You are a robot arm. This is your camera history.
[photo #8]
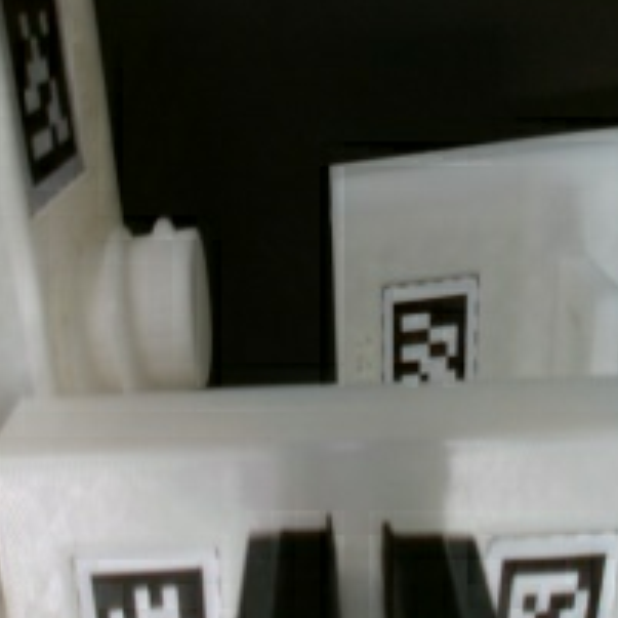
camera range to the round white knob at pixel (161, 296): 10 cm
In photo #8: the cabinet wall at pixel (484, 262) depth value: 13 cm
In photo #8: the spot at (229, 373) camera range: 14 cm
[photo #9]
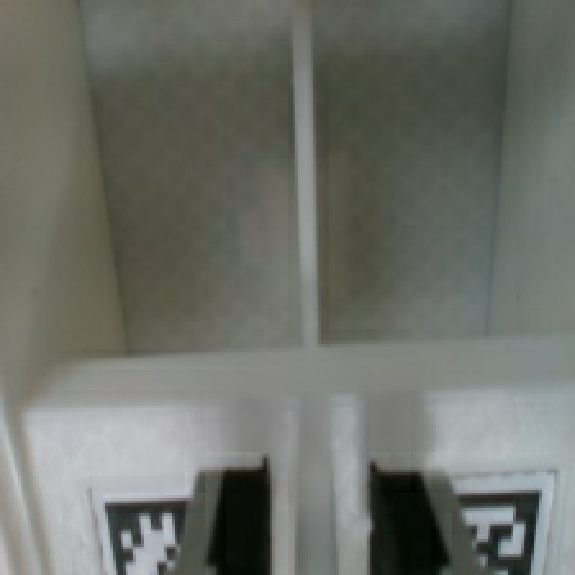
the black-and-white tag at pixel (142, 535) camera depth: 8 cm
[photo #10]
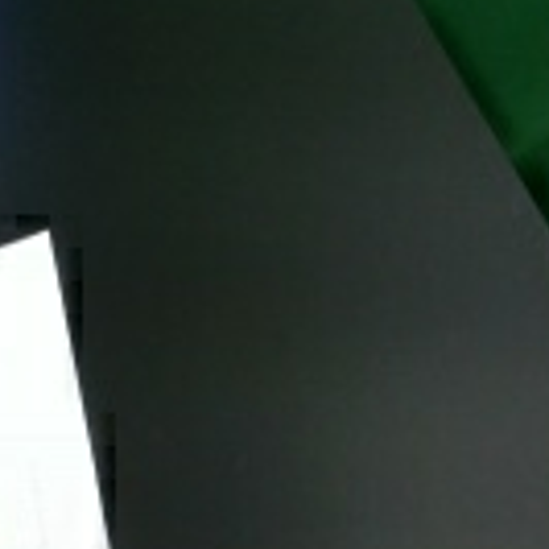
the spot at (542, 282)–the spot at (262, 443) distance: 16 cm
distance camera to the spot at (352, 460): 28 cm
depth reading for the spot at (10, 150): 34 cm
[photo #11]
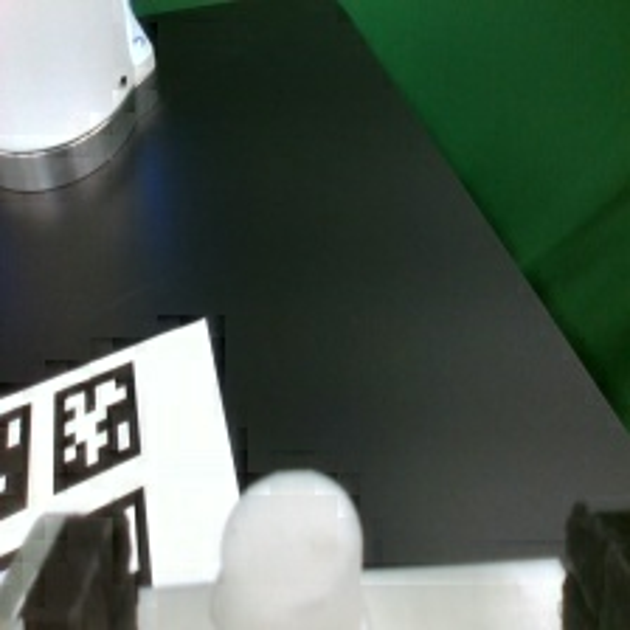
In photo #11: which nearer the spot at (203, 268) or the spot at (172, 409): the spot at (172, 409)
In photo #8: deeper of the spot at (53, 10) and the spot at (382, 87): the spot at (382, 87)
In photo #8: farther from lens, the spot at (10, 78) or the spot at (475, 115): the spot at (475, 115)
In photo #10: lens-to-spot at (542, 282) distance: 34 cm
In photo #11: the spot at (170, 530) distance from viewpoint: 25 cm
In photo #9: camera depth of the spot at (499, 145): 12 cm
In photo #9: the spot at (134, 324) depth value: 14 cm
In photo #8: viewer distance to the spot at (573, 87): 13 cm
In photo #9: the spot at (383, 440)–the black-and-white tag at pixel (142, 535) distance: 5 cm
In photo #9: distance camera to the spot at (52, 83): 9 cm
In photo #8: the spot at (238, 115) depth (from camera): 13 cm
